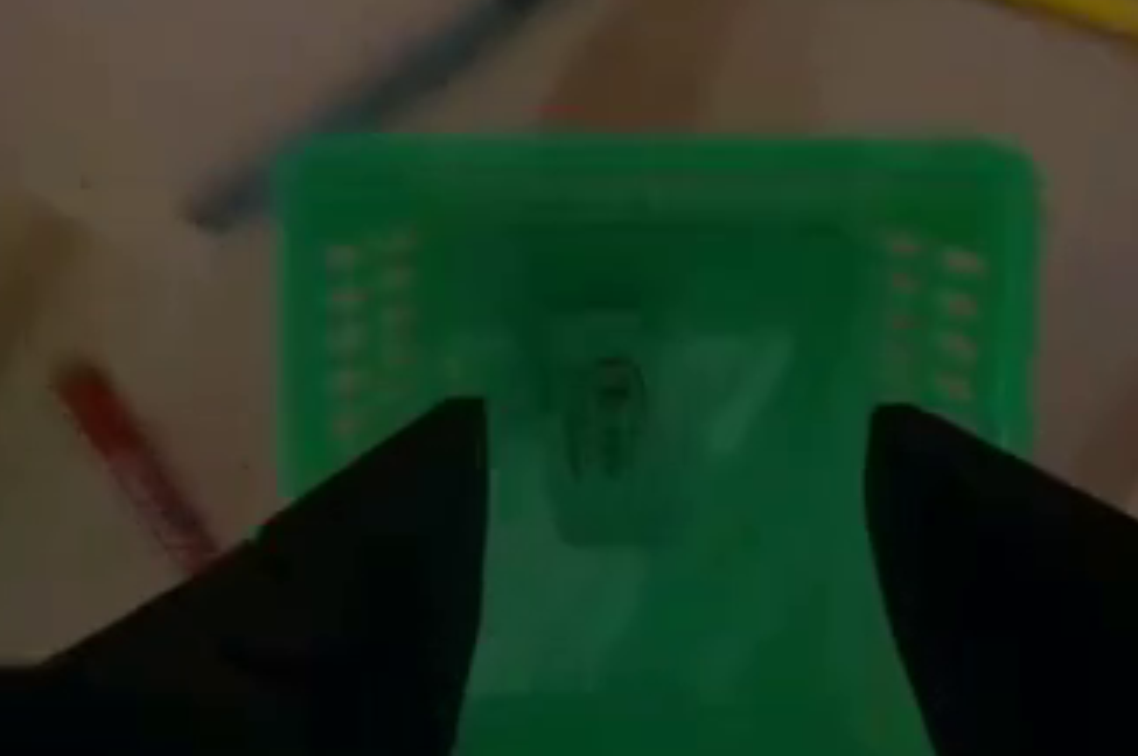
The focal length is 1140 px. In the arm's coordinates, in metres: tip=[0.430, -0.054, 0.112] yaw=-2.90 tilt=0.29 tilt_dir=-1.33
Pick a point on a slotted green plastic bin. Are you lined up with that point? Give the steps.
Slotted green plastic bin: pixel (681, 295)
Going straight down, the gripper lands at: (645, 332)
Offset right in the picture ≈ 0.007 m
Offset up in the picture ≈ 0.008 m
Picture right, in the arm's axes = (cos(yaw), sin(yaw)) = (cos(-2.90), sin(-2.90)) = (-0.971, -0.239)
Picture up, in the arm's axes = (-sin(yaw), cos(yaw)) = (0.239, -0.971)
Move = offset right × picture right + offset up × picture up = 0.007 × (-0.971, -0.239) + 0.008 × (0.239, -0.971) = (-0.005, -0.009) m
Goal = tip + move = (0.430, -0.054) + (-0.005, -0.009) = (0.425, -0.063) m
Length of the move = √((-0.005)² + (-0.009)²) = 0.010 m
Lined up (within 0.02 m)? 0.010 < 0.02, so yes
